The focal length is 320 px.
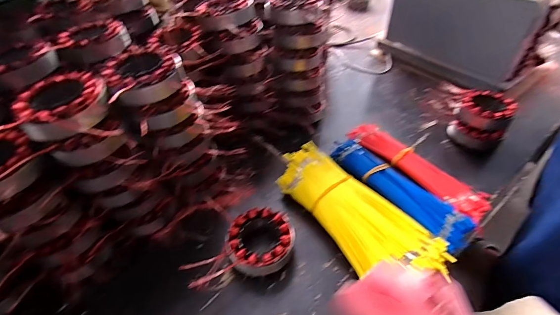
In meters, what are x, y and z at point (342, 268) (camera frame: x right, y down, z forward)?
(0.082, 0.145, 0.414)

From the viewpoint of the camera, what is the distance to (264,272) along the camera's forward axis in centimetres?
41.4

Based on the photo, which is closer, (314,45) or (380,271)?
(380,271)

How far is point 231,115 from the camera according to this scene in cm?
58.1

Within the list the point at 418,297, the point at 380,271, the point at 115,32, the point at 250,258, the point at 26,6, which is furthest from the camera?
the point at 26,6

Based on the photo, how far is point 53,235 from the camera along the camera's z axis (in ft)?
1.195

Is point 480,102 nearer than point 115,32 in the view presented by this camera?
No

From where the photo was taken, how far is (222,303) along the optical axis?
395 mm

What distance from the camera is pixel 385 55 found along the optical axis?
0.819 meters

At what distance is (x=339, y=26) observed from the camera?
0.974 m

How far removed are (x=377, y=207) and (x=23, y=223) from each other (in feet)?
1.336

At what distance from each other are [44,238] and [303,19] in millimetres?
446

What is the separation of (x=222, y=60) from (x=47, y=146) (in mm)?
269

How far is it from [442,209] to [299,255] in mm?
220

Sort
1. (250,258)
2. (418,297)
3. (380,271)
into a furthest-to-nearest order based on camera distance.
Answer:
(250,258)
(380,271)
(418,297)

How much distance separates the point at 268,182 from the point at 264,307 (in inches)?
8.19

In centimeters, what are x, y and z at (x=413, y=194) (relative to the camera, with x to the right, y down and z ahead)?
(20.4, 5.6, 48.4)

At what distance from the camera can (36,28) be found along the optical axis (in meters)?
0.499

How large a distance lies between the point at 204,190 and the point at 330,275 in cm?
22.2

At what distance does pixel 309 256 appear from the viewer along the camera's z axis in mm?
436

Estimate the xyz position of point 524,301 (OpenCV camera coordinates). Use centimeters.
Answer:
(33.4, 19.7, 43.3)

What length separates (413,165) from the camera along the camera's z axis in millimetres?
525

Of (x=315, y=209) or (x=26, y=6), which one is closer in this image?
(x=315, y=209)
